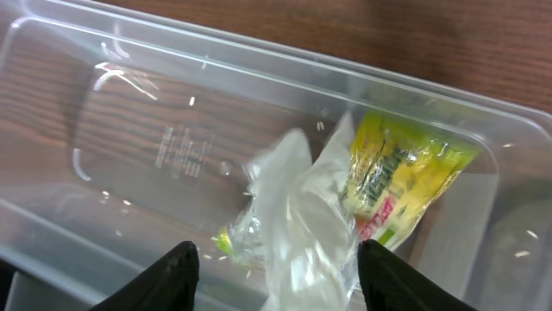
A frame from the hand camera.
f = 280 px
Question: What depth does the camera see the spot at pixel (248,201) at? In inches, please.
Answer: approximately 8.4 in

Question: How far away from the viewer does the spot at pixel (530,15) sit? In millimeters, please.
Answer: approximately 188 mm

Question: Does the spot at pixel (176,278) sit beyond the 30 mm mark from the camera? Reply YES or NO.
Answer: YES

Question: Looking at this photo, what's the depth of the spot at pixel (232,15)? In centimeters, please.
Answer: approximately 23.0 cm

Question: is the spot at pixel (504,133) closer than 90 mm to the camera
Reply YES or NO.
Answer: NO

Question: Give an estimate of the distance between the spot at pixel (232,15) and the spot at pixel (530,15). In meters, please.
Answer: approximately 0.213 m

